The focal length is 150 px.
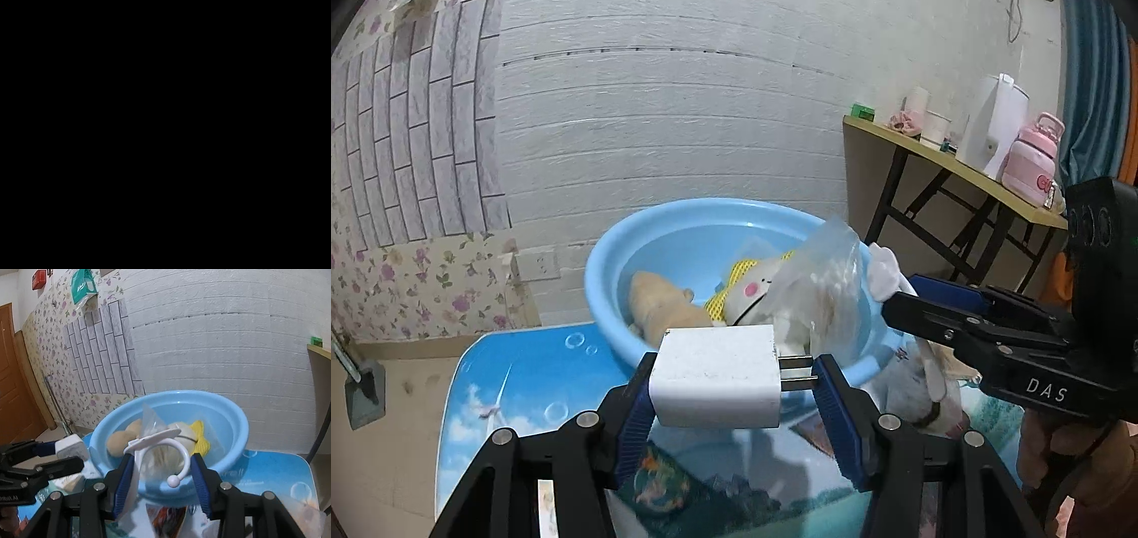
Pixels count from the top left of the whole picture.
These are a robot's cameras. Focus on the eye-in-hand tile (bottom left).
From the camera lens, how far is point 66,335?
91.4cm

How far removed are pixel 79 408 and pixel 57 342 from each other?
0.652 metres

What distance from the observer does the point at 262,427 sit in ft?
2.365

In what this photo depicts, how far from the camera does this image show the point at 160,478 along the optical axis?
144 millimetres

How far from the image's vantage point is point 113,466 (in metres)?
0.205

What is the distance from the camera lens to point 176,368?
2.518 feet

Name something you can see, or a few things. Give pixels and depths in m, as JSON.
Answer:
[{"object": "snack packet", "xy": [169, 525], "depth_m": 0.140}, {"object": "white plastic hook", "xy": [157, 442], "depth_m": 0.127}]

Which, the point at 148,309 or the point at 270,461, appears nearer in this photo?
the point at 270,461

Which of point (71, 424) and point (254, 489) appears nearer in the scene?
point (254, 489)

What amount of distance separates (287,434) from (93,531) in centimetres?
96.9

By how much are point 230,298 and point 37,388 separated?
2186 mm

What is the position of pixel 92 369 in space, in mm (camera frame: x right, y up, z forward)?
(-519, 254, 988)

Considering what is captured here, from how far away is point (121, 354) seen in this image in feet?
2.779

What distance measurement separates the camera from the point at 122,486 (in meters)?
0.077

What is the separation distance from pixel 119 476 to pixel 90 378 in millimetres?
1118

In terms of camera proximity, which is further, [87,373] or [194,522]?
[87,373]

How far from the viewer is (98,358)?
921 mm

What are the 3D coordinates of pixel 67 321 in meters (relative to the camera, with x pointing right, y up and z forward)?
(-0.721, 0.637, 0.849)
